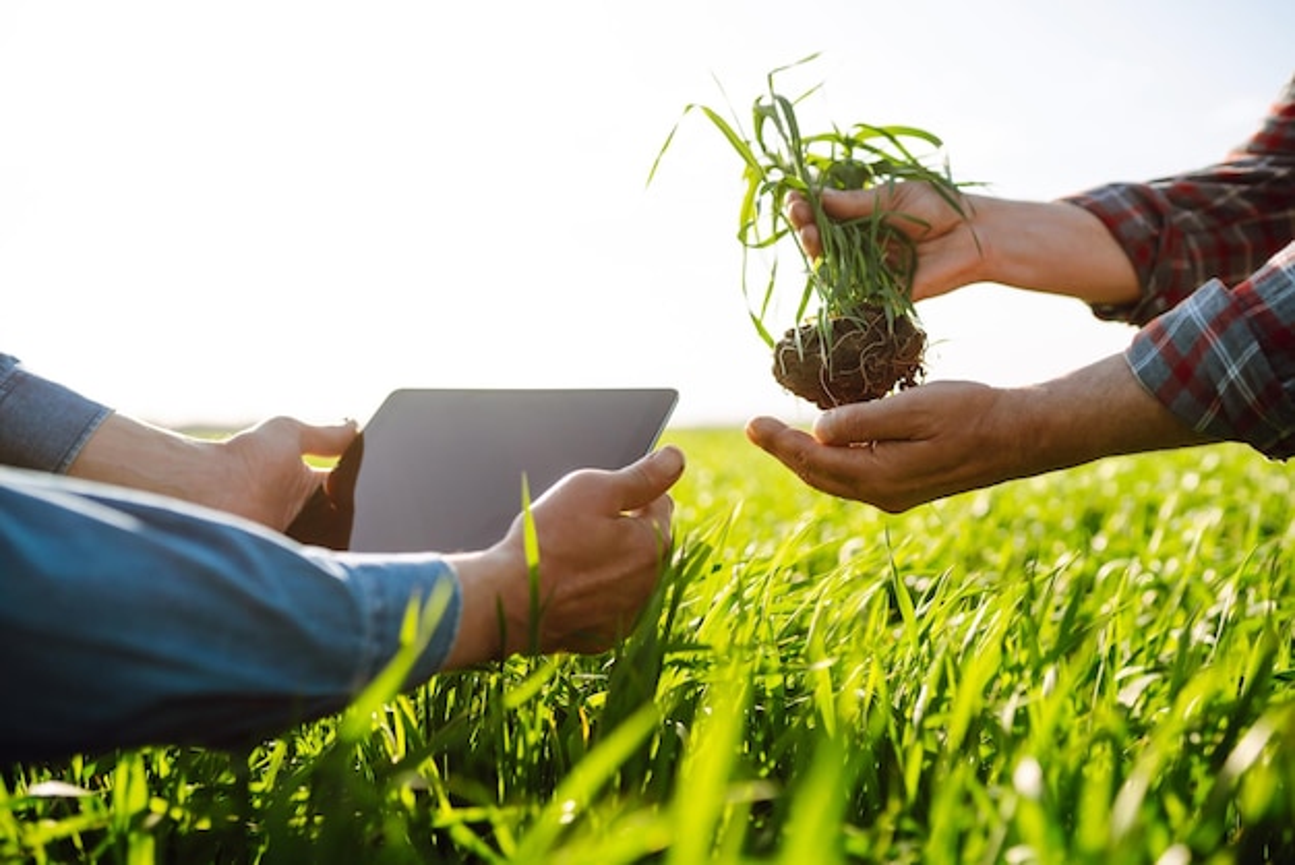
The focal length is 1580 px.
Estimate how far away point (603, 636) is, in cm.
73.0
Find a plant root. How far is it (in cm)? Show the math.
Pixel: (851, 359)
Edge pixels: (774, 371), (925, 348)
Apparent span = √((925 − 774)² + (371 − 348)²) = 153 px
Real span ≈ 9.1 cm
Depth = focal length × real span / apparent span = 1580 × 9.1 / 153 = 94.0 cm
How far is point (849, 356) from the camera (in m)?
0.931
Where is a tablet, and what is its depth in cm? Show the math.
Pixel: (470, 462)
Edge pixels: (288, 528), (677, 396)
Apparent span = √((677 − 288)² + (528 − 396)²) = 411 px
Real span ≈ 22.3 cm
Depth = focal length × real span / apparent span = 1580 × 22.3 / 411 = 85.7 cm
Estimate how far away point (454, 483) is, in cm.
85.2
